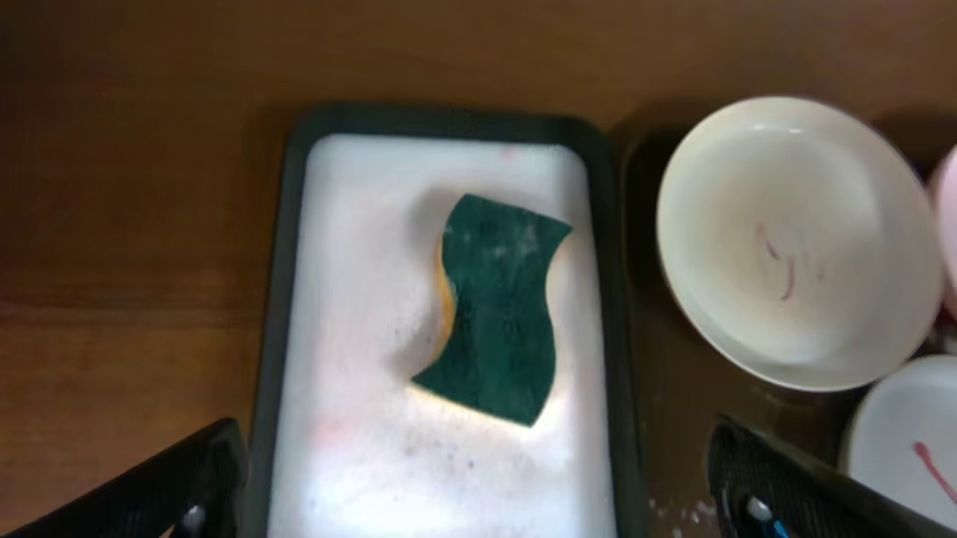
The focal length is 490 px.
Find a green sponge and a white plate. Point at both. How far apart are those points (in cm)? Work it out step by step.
Green sponge: pixel (489, 372), depth ≈ 24.8 cm
White plate: pixel (799, 247), depth ≈ 31.6 cm
Offset across the image ≈ 21.5 cm
Depth offset = 31.6 - 24.8 = 6.8 cm
Distance = √(offset across the image² + depth offset²) = √(21.5² + 6.8²) = 22.5 cm
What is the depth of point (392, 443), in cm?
25.4
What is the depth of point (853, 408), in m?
0.297
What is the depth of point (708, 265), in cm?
30.4
